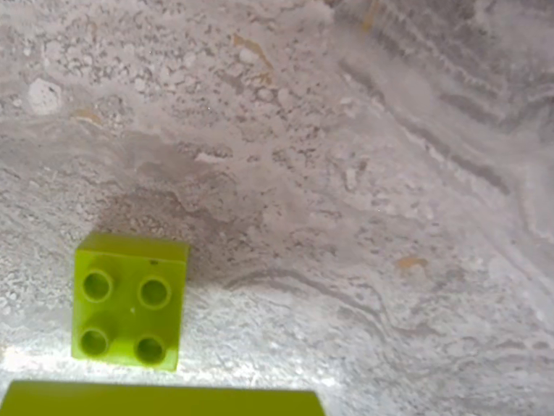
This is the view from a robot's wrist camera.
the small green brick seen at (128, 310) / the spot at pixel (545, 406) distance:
13.3 cm
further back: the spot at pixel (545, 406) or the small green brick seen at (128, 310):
the spot at pixel (545, 406)
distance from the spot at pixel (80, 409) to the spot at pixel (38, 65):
9.6 cm
